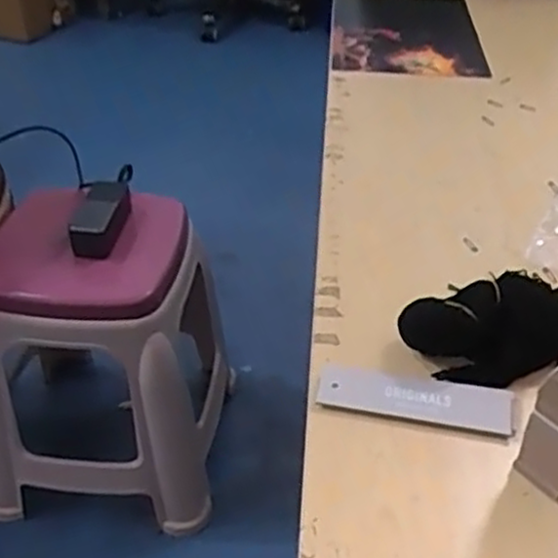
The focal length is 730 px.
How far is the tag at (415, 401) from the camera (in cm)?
48.7
